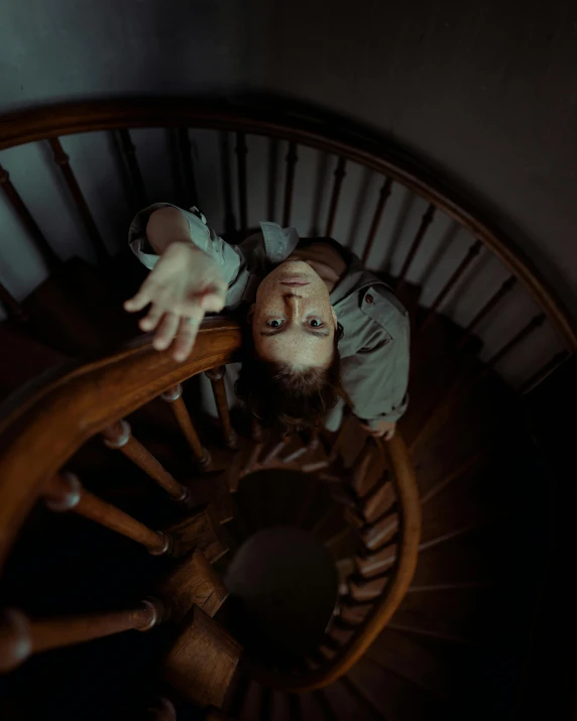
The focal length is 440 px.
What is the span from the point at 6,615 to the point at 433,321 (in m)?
1.95

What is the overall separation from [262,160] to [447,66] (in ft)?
2.44

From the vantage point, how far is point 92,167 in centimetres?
155

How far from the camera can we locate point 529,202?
1507mm

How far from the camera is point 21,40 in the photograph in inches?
45.4

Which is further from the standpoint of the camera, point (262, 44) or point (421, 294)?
point (421, 294)

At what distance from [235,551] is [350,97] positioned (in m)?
2.28

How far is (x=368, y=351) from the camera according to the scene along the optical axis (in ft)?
4.24

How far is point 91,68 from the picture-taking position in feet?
4.26

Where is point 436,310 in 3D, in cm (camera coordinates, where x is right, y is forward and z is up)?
(68, 203, 23)

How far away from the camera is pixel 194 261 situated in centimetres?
75

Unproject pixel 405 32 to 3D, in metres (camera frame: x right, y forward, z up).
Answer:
(0.35, 1.34, 0.99)

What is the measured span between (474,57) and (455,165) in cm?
33

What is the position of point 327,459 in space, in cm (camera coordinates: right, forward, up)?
(16, 182, -41)

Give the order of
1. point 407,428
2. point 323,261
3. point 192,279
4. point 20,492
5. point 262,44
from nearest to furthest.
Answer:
1. point 20,492
2. point 192,279
3. point 323,261
4. point 262,44
5. point 407,428

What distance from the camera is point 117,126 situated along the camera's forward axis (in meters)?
1.33

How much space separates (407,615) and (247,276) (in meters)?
1.64

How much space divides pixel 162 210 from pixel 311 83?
3.07 ft

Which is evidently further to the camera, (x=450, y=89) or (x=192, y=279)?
(x=450, y=89)

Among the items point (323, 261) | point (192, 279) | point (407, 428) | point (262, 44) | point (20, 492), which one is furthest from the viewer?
point (407, 428)

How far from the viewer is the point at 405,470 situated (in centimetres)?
147

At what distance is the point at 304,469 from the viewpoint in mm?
1855
